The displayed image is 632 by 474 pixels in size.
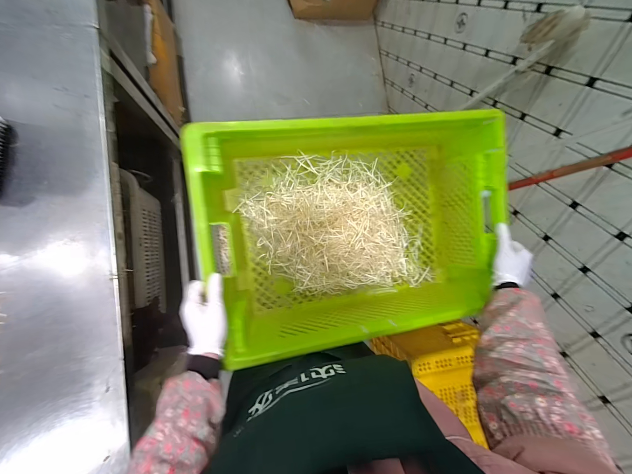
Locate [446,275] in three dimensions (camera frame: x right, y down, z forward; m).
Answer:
(0.344, 0.101, 0.710)

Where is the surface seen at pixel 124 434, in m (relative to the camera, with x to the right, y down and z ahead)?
(-0.359, 0.370, 0.504)

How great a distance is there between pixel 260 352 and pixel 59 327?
14.22 inches

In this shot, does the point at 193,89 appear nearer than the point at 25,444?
No

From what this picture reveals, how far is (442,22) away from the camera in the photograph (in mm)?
1008

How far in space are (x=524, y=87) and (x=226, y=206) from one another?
33.89 inches

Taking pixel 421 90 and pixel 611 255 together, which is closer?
pixel 611 255

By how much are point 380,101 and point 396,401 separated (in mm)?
1522

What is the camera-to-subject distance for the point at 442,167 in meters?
0.674

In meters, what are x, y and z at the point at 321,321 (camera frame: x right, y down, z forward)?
(0.011, 0.183, 0.582)

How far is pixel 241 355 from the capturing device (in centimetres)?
47.7

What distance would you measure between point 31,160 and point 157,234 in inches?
21.77

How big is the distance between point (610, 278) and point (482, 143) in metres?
0.443

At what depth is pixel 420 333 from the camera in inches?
39.31

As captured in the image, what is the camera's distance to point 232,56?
1384mm

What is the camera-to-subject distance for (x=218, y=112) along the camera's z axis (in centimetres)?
134.4

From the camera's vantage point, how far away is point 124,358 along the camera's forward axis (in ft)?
1.643

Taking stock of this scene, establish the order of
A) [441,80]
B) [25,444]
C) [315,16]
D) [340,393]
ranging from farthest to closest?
1. [315,16]
2. [441,80]
3. [25,444]
4. [340,393]

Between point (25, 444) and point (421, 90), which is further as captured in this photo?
point (421, 90)

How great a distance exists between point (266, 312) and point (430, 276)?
0.431m

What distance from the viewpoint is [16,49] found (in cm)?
49.2

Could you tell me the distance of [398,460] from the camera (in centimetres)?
22.2

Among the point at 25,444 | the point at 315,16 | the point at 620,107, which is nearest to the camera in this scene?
the point at 25,444
